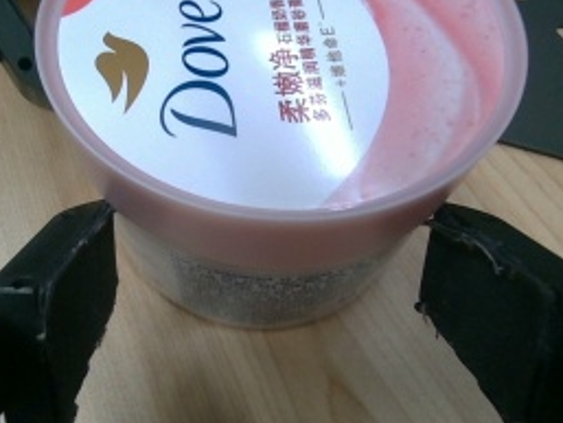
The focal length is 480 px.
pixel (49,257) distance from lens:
68 mm.
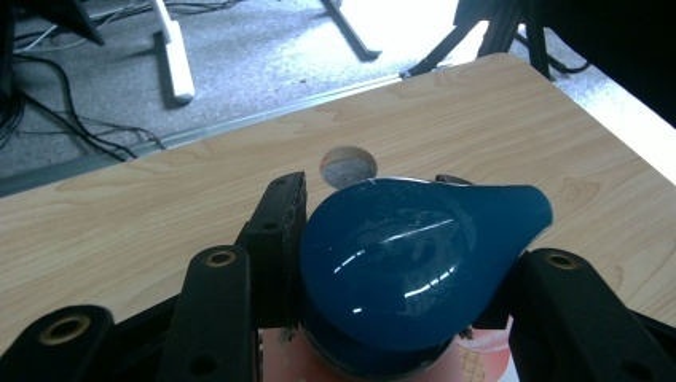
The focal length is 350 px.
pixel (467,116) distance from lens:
339 mm.
